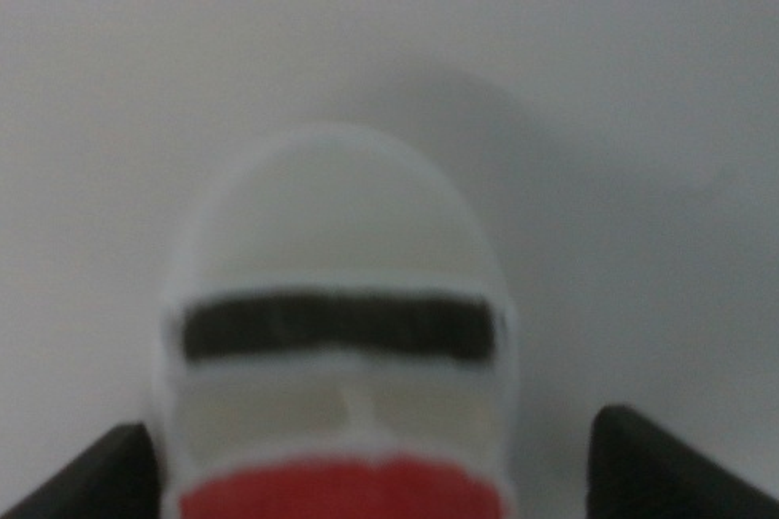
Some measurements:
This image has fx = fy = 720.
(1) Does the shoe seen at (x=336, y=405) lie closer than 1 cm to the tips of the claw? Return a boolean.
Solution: False
